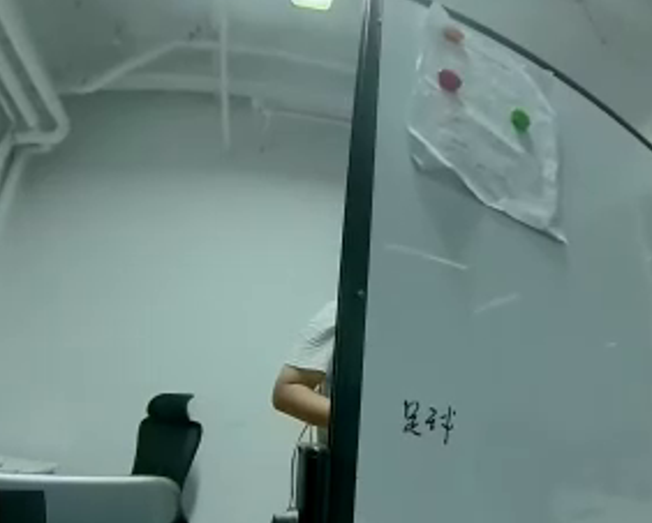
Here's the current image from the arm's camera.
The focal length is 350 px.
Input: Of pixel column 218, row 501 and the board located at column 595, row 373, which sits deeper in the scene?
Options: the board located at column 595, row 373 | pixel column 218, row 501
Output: pixel column 218, row 501
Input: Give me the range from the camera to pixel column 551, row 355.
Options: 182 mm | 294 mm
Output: 294 mm
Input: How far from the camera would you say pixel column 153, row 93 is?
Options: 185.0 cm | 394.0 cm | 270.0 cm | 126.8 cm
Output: 270.0 cm
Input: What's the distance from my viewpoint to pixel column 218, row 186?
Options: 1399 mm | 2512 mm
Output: 2512 mm
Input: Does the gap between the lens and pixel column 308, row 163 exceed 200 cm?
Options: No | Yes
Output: Yes
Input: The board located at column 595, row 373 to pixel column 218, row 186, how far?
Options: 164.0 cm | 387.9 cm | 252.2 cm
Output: 252.2 cm
